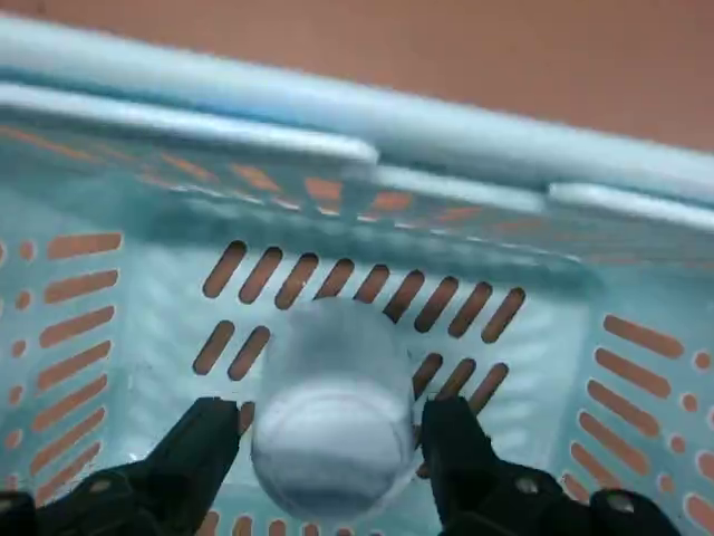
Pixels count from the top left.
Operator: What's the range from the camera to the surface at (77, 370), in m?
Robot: approximately 0.183 m
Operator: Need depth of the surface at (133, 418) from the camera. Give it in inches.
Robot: approximately 8.8 in
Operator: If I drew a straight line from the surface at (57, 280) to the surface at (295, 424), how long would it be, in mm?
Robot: approximately 109 mm
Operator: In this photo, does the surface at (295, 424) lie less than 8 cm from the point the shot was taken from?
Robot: no
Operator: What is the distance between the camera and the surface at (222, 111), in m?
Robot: approximately 0.066 m
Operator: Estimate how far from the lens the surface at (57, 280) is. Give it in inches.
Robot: approximately 6.3 in
